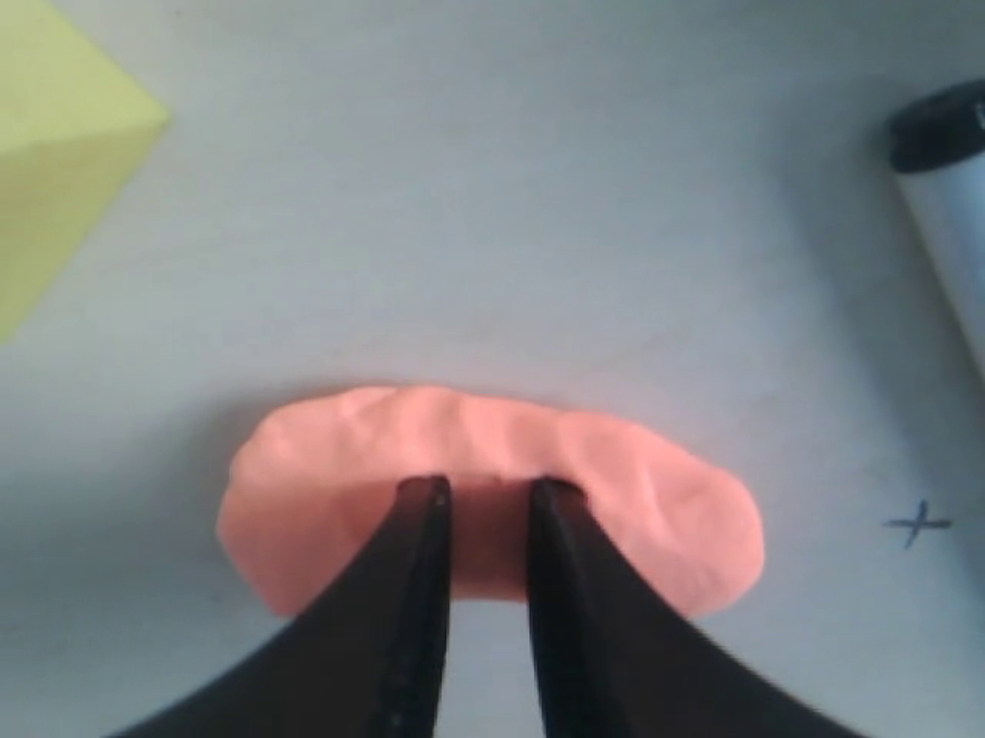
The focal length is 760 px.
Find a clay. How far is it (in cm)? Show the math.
Position in the image: (316, 475)
Edges: (490, 396), (490, 596)
Span in the image = 596 - 396 = 200 px
Real span ≈ 3.2 cm
Depth = focal length · real span / span in the image = 760 · 3.2 / 200 = 12.2 cm
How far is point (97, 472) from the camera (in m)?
0.147
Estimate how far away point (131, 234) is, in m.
0.128
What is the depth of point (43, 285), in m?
0.130
